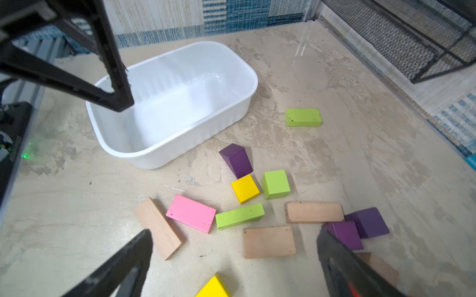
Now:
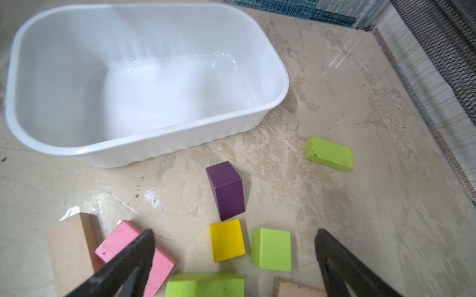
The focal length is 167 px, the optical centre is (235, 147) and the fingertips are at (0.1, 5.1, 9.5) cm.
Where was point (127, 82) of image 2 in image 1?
[150, 113]
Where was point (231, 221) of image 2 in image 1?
[245, 176]
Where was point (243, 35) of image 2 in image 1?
[218, 56]
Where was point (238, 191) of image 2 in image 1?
[245, 157]
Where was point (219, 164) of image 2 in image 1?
[227, 146]
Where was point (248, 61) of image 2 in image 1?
[226, 73]
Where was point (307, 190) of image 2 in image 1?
[293, 145]
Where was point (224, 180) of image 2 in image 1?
[233, 151]
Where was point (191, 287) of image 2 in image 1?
[230, 213]
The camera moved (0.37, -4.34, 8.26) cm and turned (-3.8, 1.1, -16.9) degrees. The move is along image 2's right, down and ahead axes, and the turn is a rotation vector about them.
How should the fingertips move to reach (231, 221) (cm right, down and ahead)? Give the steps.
Same point in image 1: (245, 176)
Lens distortion: small
Corrected for the turn = (245, 176) rotated by (3.8, -1.1, 16.9) degrees = (235, 166)
Disparity in y = 166 - 221 = -55 px
Pixels from centre = 166 - 147 = 19 px
Depth = (focal length * move down - pixels from centre * move ahead) / disparity = (167 * (-4.34) - 19 * 8.26) / (-55) = (-724.78 - 156.94) / (-55) = -881.72 / (-55) = 16.0 cm
Right of the camera ~ -0.3 cm
Down from the camera ~ 6.7 cm
Offset = (right, down, depth) - fingertips = (-0.3, 6.7, 16.0) - (0.1, 5.1, 9.5) = (-0.4, 1.6, 6.5) cm
Would closing now pinch that exact spot? no
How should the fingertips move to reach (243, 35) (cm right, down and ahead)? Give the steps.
Same point in image 1: (218, 56)
Lens distortion: small
Corrected for the turn = (218, 56) rotated by (3.8, -1.1, 16.9) degrees = (244, 40)
Disparity in y = 40 - 35 = 5 px, too small to triangulate
Depth ~ 23.3 cm
Right of the camera ~ 1.2 cm
Down from the camera ~ -14.6 cm
Offset = (right, down, depth) - fingertips = (1.2, -14.6, 23.3) - (0.1, 5.1, 9.5) = (1.1, -19.7, 13.8) cm
Would closing now pinch that exact spot? no
